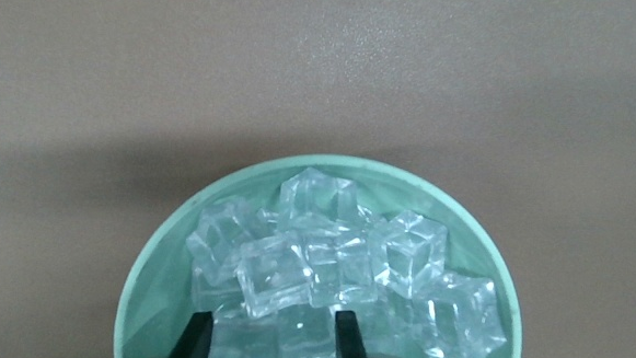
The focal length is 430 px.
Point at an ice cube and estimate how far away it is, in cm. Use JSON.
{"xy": [273, 267], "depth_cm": 15.5}
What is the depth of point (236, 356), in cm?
15.6
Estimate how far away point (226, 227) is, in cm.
15.5
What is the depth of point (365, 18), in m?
0.174
